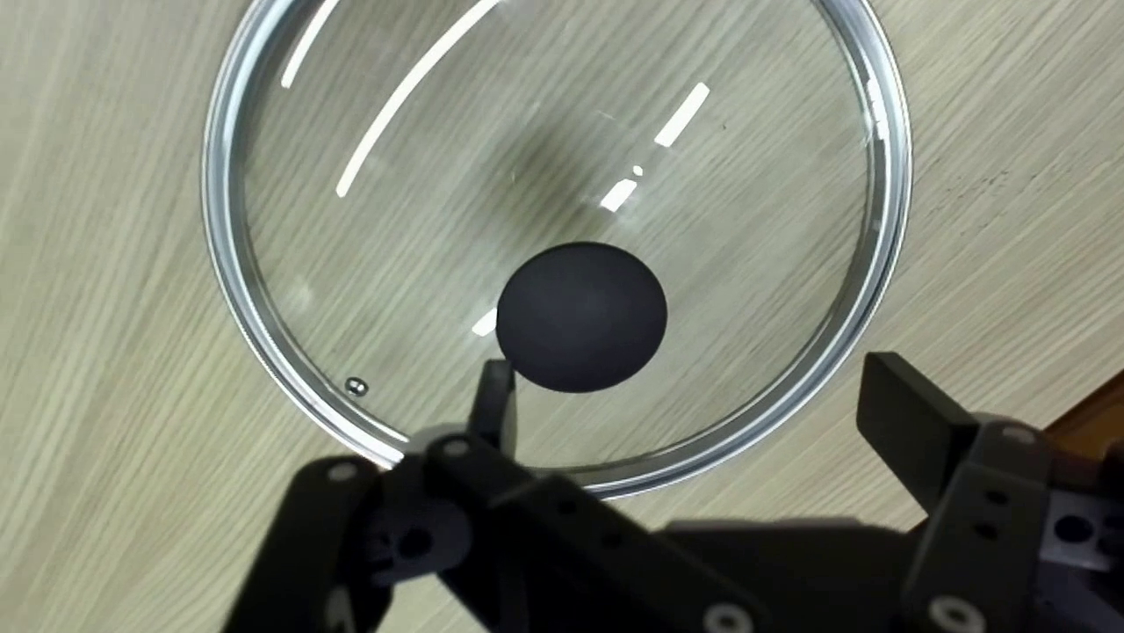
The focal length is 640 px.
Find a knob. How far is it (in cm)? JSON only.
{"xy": [581, 316], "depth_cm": 21.2}
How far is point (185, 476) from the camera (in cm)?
32.9
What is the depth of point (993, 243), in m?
0.297
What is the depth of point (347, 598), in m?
0.090
